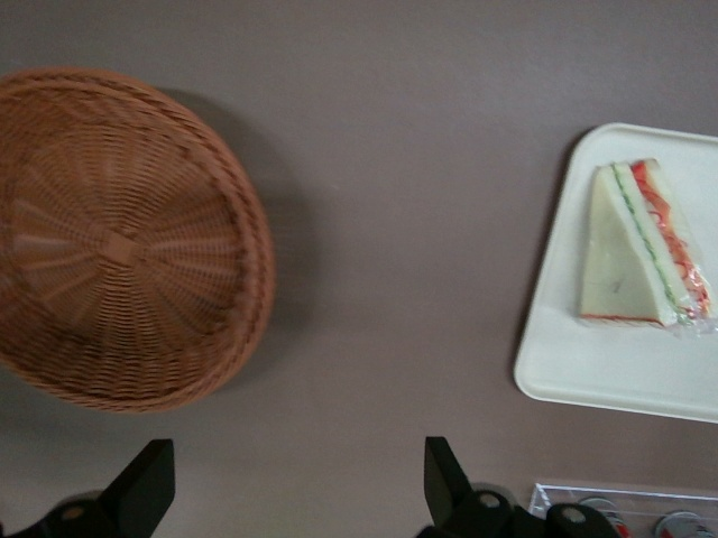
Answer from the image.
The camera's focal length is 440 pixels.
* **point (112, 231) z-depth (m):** 0.396
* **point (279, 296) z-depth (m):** 0.420
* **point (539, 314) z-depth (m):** 0.416
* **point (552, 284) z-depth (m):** 0.408
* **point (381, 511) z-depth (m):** 0.486
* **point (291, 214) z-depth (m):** 0.398
